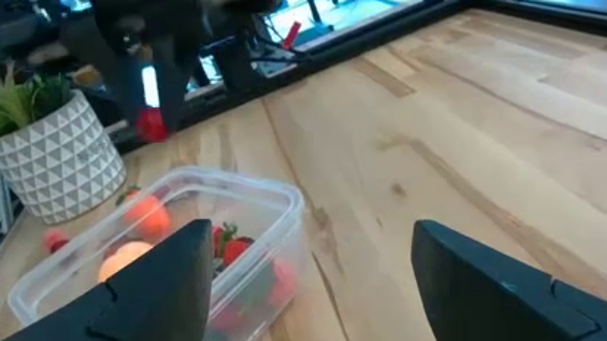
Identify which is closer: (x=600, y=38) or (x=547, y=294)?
(x=547, y=294)

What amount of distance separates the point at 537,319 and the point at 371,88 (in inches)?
22.17

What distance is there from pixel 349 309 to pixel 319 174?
0.601 ft

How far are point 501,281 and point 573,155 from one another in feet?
1.09

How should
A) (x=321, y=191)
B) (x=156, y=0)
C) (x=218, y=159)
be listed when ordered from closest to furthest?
(x=156, y=0) → (x=321, y=191) → (x=218, y=159)

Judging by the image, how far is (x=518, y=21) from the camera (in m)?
0.63

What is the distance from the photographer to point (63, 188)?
556 mm

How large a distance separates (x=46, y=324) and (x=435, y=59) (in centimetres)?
61.9

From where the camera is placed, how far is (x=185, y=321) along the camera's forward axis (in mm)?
79

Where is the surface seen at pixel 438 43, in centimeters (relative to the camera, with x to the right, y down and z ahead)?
(18.8, -17.8, 67.0)

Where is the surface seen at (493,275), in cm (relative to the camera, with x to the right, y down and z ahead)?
(3.1, 1.7, 7.8)

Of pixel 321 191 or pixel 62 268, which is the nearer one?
pixel 62 268

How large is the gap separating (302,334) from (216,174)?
16.4 centimetres

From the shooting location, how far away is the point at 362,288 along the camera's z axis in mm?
319

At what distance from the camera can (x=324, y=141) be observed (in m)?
0.53

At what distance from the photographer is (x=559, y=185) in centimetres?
33.8

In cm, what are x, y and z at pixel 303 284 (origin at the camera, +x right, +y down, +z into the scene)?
(-0.1, 8.1, 34.0)

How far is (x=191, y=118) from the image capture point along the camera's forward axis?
0.72 metres

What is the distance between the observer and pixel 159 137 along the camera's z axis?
30.5cm

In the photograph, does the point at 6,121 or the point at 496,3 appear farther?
the point at 496,3

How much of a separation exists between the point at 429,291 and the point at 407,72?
0.55 meters

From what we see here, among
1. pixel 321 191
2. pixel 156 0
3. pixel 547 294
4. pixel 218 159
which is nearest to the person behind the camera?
pixel 547 294

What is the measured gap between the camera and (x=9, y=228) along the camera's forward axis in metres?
0.62
